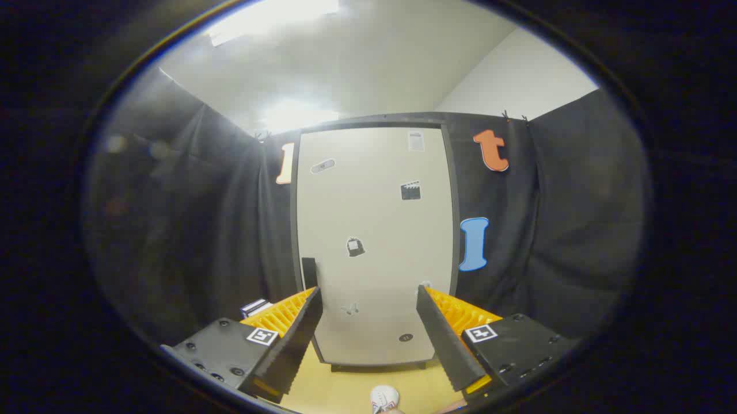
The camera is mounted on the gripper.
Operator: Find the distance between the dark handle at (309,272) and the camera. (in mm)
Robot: around 375 mm
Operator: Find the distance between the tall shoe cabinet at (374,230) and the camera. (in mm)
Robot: around 401 mm
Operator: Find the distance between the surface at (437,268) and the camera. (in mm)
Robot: around 401 mm
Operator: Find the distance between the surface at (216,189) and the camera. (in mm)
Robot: around 726 mm
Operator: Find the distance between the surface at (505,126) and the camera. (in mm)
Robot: around 849 mm
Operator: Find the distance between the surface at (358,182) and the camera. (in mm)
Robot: around 407 mm
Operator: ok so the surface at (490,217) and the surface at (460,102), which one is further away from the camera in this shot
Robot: the surface at (460,102)
